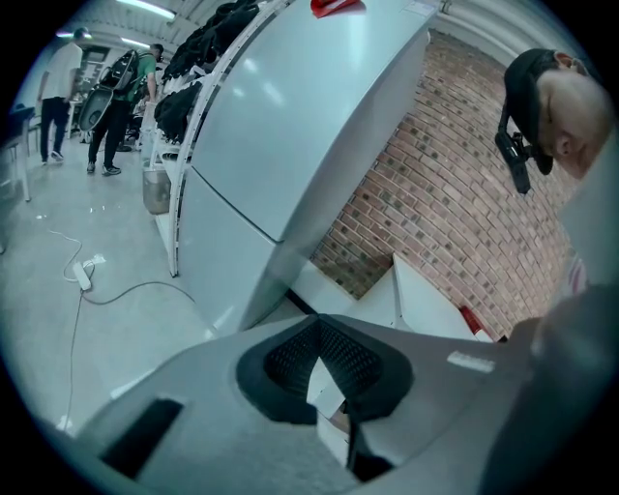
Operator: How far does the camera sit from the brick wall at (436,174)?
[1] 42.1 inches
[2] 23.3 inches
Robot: 2
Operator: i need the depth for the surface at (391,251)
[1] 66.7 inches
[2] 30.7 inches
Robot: 2
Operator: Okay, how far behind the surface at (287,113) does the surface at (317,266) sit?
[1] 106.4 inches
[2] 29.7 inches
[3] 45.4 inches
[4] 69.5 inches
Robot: 2
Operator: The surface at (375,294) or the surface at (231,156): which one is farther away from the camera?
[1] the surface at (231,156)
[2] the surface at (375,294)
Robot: 2
